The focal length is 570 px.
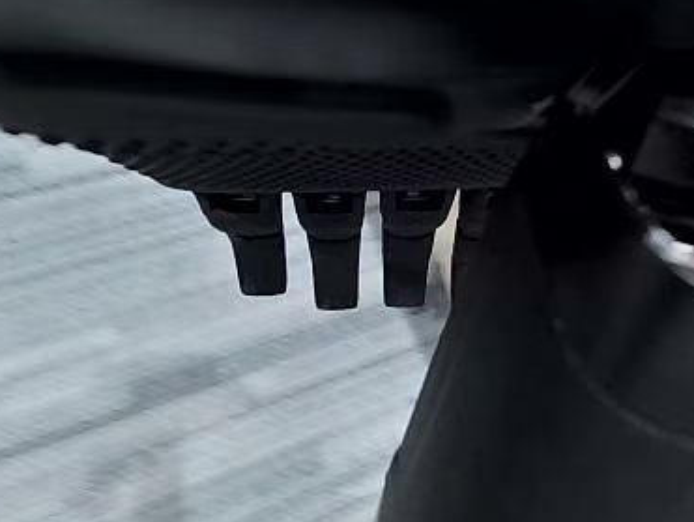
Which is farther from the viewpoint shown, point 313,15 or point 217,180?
point 217,180

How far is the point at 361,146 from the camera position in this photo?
70 mm

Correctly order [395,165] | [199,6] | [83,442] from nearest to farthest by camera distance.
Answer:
1. [199,6]
2. [395,165]
3. [83,442]

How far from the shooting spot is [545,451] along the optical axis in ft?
0.197

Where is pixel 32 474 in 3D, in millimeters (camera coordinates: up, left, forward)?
(-216, 317, 597)

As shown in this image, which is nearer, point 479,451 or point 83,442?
point 479,451

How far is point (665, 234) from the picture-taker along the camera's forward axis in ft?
0.172

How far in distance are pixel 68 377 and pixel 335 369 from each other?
289 mm

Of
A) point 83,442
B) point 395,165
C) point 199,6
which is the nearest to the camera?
point 199,6

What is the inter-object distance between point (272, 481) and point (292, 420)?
0.220ft

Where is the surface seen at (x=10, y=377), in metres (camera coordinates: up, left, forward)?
(-0.122, 0.354, 0.620)

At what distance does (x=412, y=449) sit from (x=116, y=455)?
24.10 inches

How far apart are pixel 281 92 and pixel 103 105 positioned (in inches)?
0.76

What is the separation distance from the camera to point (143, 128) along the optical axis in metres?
0.067

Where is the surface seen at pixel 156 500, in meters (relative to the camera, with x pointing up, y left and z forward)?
(-0.248, 0.197, 0.606)

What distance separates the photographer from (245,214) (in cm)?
13.4

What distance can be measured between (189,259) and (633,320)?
665 mm

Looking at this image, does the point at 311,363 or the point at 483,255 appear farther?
the point at 311,363

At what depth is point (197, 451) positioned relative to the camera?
625 millimetres

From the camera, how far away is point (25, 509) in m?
0.587

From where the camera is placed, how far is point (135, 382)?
63.6cm

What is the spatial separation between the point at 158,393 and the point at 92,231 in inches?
8.08

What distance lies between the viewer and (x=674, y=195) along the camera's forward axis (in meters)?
0.054
